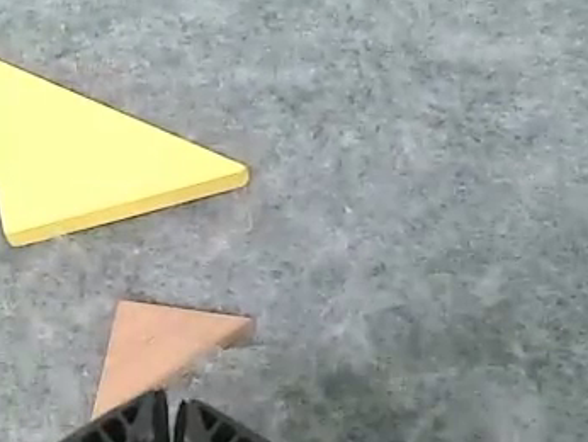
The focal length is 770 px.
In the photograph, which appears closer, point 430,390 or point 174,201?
point 430,390

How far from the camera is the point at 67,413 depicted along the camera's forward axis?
186mm

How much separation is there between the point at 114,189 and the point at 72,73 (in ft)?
0.170

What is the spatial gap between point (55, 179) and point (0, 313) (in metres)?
0.041

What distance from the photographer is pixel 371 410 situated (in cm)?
19.1

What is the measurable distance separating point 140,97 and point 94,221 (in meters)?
0.047

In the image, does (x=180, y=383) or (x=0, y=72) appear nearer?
(x=180, y=383)

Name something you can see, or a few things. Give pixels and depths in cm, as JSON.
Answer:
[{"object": "tan triangle", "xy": [162, 351], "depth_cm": 19.2}, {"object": "yellow triangle", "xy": [84, 150], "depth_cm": 22.0}]

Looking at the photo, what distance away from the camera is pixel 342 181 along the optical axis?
0.226 m

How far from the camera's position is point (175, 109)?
23.7 centimetres

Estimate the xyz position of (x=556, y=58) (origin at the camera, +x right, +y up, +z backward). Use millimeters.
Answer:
(79, 49, -252)

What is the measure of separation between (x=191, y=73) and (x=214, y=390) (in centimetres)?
10.4

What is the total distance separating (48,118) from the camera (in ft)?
0.744

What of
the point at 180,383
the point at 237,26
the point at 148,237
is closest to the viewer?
the point at 180,383

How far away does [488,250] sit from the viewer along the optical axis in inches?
8.53

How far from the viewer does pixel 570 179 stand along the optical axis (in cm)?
23.0

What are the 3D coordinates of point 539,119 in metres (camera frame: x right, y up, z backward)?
(0.071, 0.029, -0.240)

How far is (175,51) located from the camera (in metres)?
0.249
